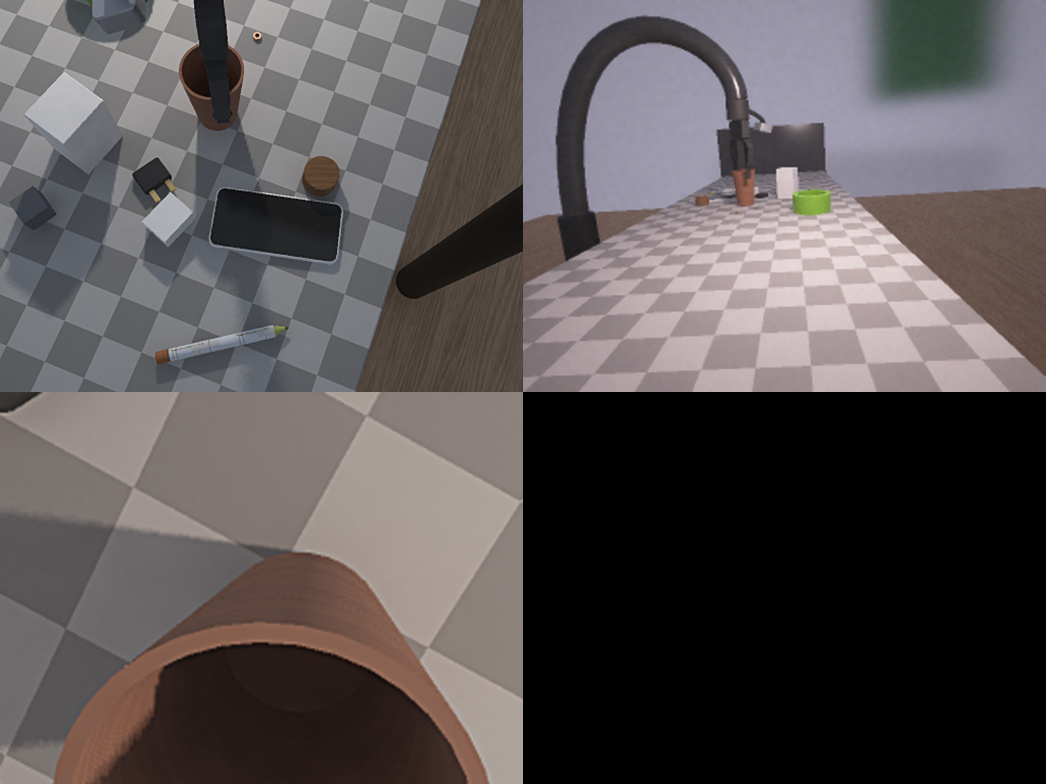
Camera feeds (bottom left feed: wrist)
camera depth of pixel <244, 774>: 193 millimeters
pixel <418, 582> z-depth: 220 millimeters
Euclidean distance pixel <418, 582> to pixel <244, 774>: 72 millimeters
